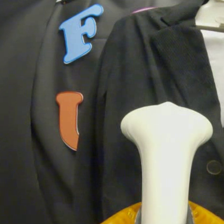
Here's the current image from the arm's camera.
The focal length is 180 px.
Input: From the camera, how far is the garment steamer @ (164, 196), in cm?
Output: Measured from the camera, the garment steamer @ (164, 196) is 10.1 centimeters away.
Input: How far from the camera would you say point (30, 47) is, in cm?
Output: From the lens, point (30, 47) is about 86.2 centimeters away.
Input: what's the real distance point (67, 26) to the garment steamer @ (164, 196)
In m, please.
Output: As the crow flies, point (67, 26) to the garment steamer @ (164, 196) is 1.058 meters.
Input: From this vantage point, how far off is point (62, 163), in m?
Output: Point (62, 163) is at a depth of 0.842 meters.
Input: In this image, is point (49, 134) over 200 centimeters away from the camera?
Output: nope
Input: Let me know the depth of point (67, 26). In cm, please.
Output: Along the camera's viewing axis, point (67, 26) is 91.1 centimeters out.
